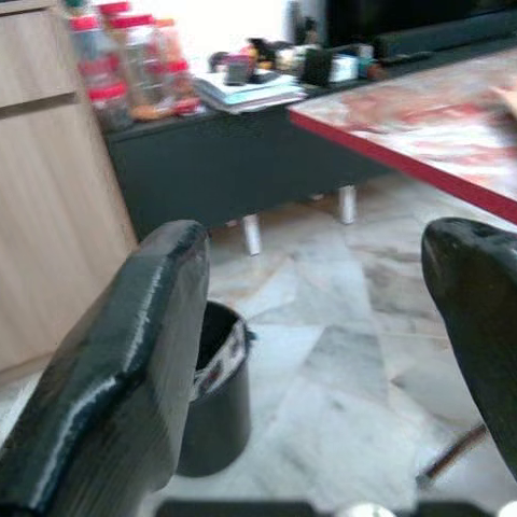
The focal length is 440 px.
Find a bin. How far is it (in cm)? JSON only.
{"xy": [212, 399], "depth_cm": 78.5}
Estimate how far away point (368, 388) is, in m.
1.020
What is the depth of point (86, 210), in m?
0.997
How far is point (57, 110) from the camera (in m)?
0.880
